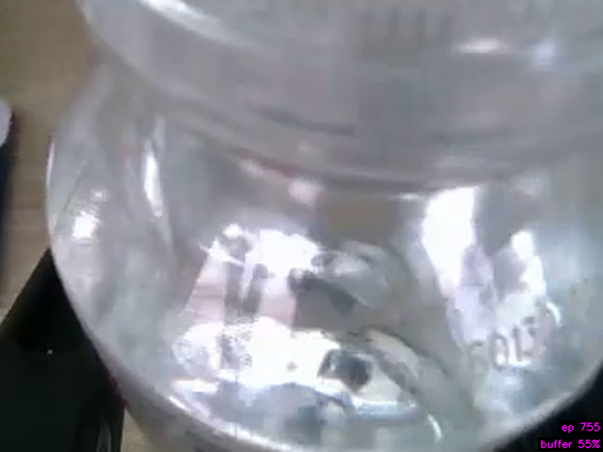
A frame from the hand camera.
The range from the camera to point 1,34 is 35.3 cm.
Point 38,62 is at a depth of 34.5 cm.
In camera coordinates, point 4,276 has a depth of 31.8 cm.
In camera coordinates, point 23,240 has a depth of 32.0 cm.
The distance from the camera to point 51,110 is 33.7 cm.
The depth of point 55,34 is 34.7 cm.
